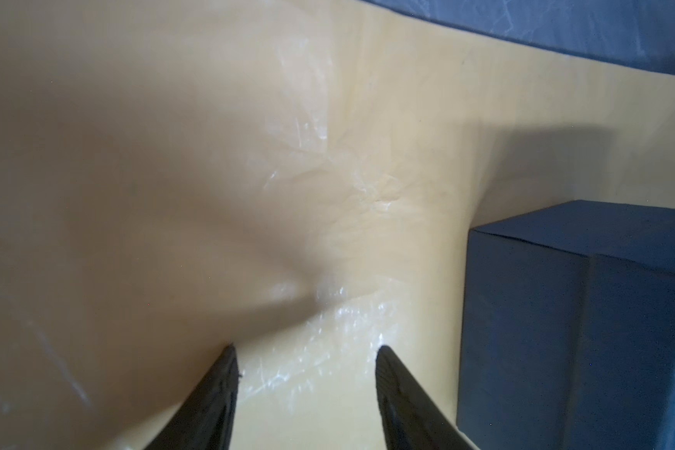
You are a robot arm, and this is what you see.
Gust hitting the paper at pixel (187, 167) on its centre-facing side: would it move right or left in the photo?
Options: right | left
left
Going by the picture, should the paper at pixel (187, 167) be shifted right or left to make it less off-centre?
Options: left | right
right
